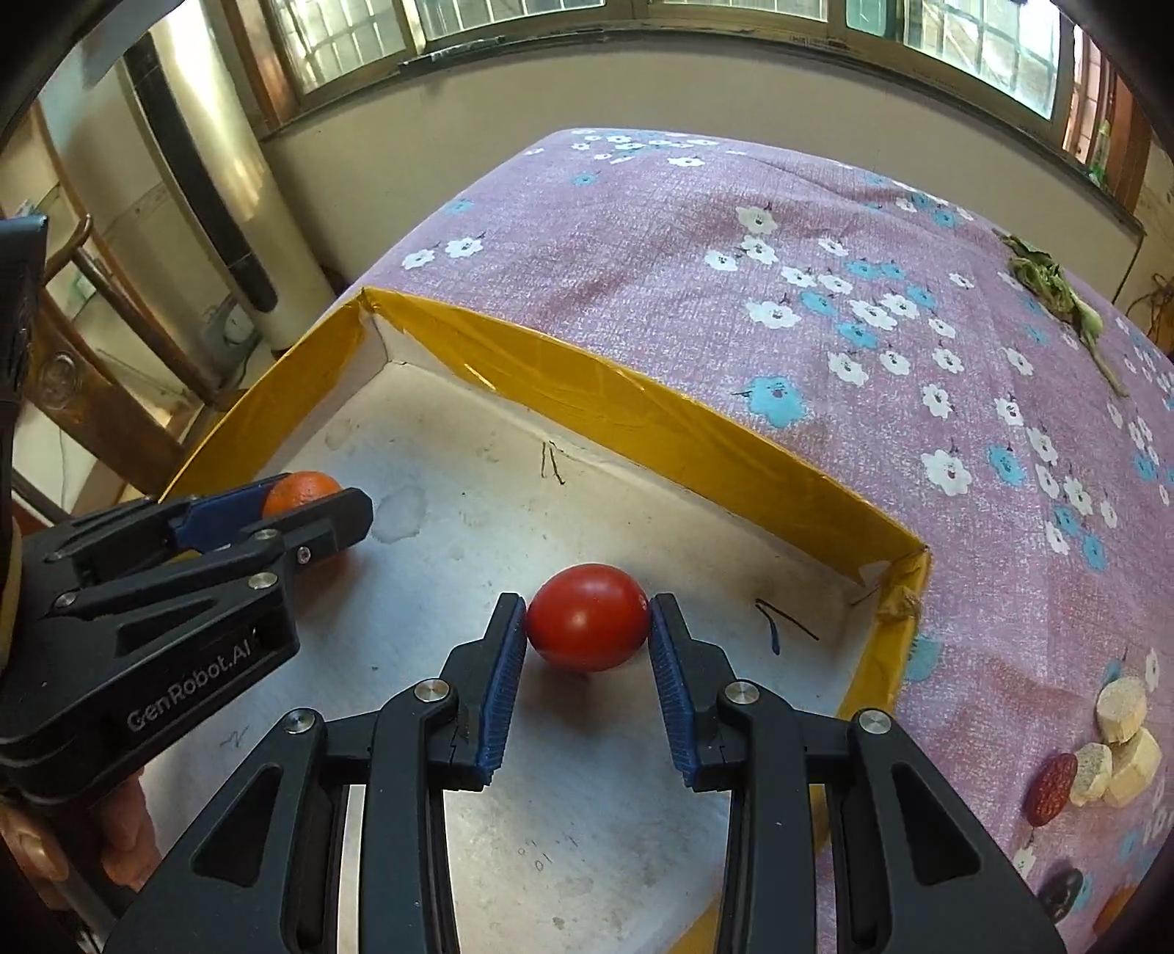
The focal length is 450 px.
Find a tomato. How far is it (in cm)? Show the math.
Pixel: (588, 616)
Opposite edges: (533, 647), (644, 591)
Span in the image = √((644 − 533)² + (647 − 591)²) = 124 px
True span ≈ 3.0 cm
Distance from the camera = focal length × true span ÷ span in the image = 450 × 3.0 ÷ 124 = 10.9 cm
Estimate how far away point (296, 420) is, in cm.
16.9
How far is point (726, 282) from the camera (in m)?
0.207
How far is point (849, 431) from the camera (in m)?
0.155
